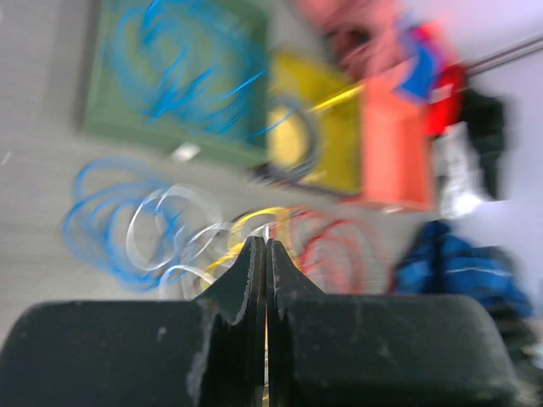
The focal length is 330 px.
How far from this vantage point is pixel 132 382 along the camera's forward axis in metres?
0.029

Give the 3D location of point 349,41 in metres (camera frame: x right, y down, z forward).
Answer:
(0.121, -0.255, 0.515)

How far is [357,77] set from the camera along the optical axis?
54.2 centimetres

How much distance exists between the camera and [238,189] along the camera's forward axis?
0.419 metres

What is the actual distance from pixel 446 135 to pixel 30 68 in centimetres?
72.7

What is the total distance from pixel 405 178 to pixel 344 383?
0.654 meters

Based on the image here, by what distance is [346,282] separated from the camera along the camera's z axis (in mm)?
526

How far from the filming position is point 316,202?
504mm

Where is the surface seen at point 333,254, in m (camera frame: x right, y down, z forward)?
(0.095, 0.076, 0.515)

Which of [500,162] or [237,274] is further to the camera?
[500,162]

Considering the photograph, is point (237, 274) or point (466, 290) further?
point (466, 290)

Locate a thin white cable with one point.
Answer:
[269, 227]

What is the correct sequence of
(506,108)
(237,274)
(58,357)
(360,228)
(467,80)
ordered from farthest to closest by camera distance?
(467,80)
(506,108)
(360,228)
(237,274)
(58,357)

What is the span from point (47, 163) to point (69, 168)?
0.055 feet

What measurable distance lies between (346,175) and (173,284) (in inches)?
11.57

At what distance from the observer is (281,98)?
461mm

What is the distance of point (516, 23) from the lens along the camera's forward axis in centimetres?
71.0

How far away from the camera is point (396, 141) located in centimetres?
65.0
